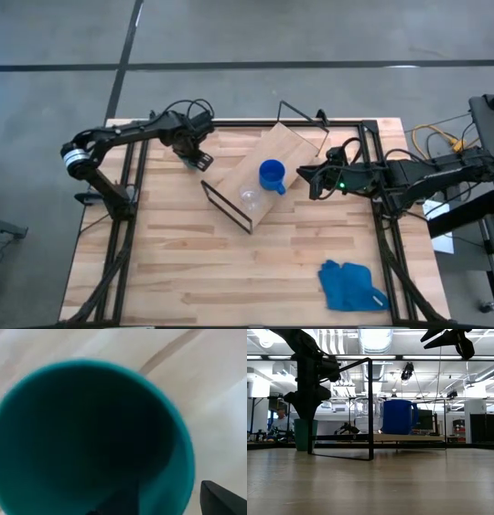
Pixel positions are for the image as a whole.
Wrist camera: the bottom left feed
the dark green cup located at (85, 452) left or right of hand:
left
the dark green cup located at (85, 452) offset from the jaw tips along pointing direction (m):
0.069
